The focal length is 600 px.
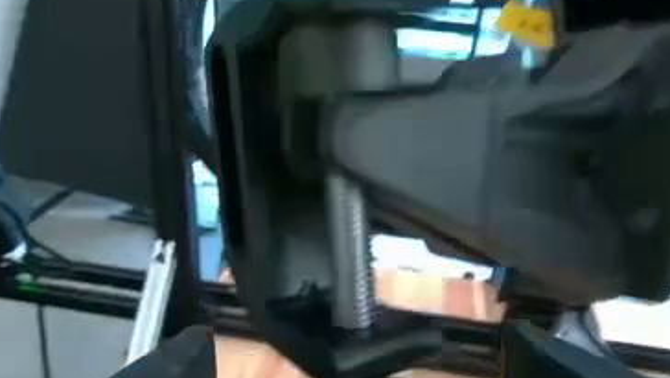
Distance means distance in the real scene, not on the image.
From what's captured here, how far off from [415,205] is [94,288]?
0.635 m

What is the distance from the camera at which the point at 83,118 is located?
2529 mm

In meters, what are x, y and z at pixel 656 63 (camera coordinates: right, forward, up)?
(0.068, 0.133, 0.026)

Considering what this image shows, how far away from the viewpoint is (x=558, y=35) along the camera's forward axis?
186 mm

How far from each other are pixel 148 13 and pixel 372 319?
44.8cm

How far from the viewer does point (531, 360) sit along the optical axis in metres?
0.091

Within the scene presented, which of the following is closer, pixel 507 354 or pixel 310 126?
pixel 507 354

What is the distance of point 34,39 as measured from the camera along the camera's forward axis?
2437mm

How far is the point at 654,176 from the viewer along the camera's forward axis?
0.433ft

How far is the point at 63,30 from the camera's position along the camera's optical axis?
7.936ft

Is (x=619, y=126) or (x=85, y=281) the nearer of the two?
(x=619, y=126)

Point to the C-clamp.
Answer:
(323, 227)

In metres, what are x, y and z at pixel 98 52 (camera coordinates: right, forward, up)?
(-0.965, 2.437, 0.551)

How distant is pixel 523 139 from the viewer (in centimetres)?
13.4

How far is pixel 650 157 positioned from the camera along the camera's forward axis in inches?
5.24

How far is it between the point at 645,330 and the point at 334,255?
0.652 m

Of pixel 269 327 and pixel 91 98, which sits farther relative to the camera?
pixel 91 98

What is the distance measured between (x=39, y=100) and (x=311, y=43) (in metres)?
2.722
